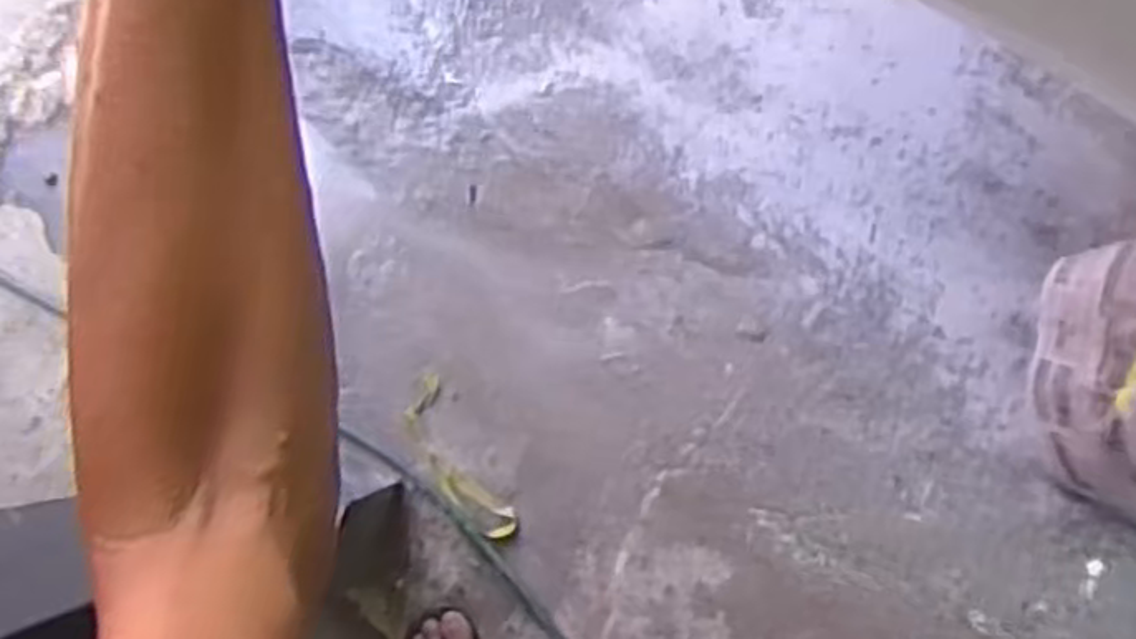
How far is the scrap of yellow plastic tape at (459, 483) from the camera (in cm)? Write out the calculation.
Endpoints: (420, 379), (510, 538)
Physical span ≈ 21.7 cm
Span in pixels = sqrt((510 - 420)^2 + (538 - 379)^2) = 183 px
Focal length ≈ 1130 px
Depth = focal length * physical span / span in pixels = 1130 * 21.7 / 183 = 134.0 cm
